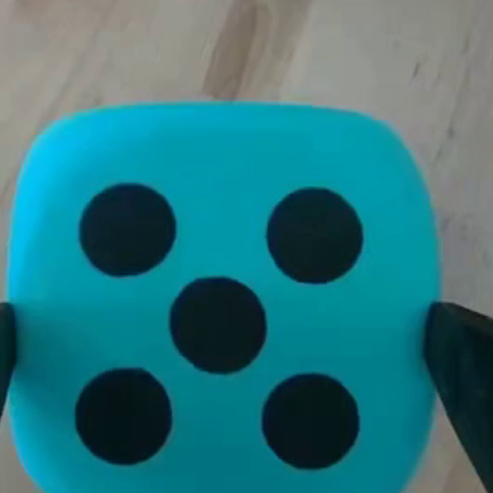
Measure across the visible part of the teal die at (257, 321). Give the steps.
Physical size ~ 7.2 cm
Opposite edges: (17, 321), (423, 321)
Size in pixels = 423 - 17 = 406 px
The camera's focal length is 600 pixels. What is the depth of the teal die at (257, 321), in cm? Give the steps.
Distance from the camera = focal length * physical size / size in pixels = 600 * 7.2 / 406 = 10.6 cm
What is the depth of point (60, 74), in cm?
18.6
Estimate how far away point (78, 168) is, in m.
0.11
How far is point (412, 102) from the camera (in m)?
0.18
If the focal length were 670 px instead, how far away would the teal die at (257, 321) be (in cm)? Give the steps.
Distance from the camera = focal length * physical size / size in pixels = 670 * 7.2 / 406 = 11.9 cm
